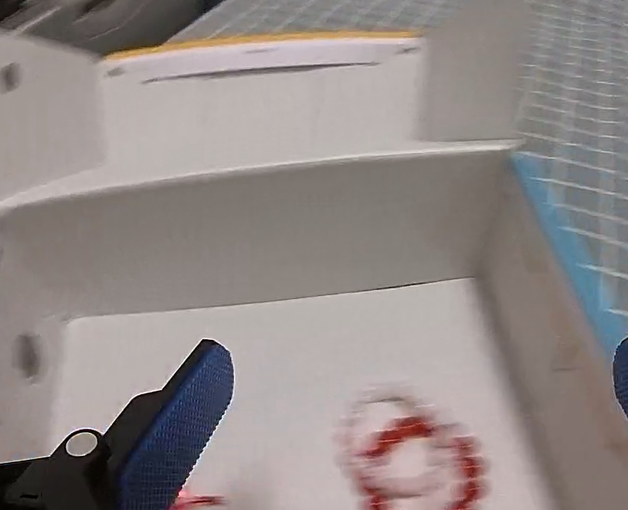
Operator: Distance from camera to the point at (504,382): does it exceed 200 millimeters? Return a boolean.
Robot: True
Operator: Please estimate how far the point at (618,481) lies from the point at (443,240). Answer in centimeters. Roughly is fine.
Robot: roughly 18 centimeters
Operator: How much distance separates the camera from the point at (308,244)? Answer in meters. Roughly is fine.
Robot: Roughly 0.29 meters from the viewpoint.
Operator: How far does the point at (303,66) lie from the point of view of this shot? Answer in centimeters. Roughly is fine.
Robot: Depth: 44 centimeters.
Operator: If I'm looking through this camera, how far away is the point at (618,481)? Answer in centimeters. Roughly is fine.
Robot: 16 centimeters, roughly.
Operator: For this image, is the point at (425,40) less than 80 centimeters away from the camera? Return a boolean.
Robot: True
